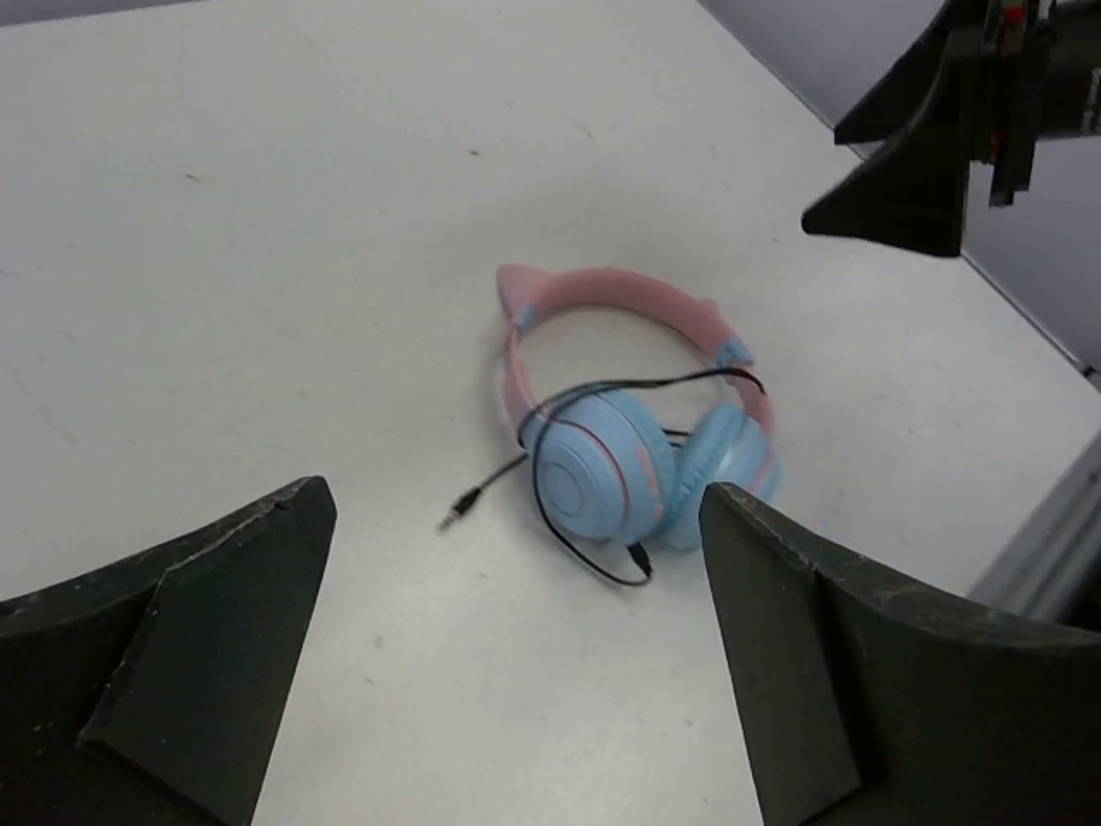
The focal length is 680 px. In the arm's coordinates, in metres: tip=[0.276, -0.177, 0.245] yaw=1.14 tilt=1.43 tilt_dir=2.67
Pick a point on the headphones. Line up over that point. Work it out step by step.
Headphones: at (628, 465)
Where the gripper would land: (397, 678)
Error right in the picture ≈ 0.099 m
Error up in the picture ≈ 0.098 m
Picture right, in the arm's axes = (cos(yaw), sin(yaw)) = (cos(1.14), sin(1.14)) = (0.418, 0.909)
Picture up, in the arm's axes = (-sin(yaw), cos(yaw)) = (-0.909, 0.418)
Move = error right · picture right + error up · picture up = 0.099 · (0.418, 0.909) + 0.098 · (-0.909, 0.418) = (-0.048, 0.131) m
New position = tip + move = (0.276, -0.177) + (-0.048, 0.131) = (0.228, -0.046) m
Distance to move = √((-0.048)² + 0.131²) = 0.140 m
Lined up to begin with (within 0.02 m)? 0.140 ≥ 0.02, so no
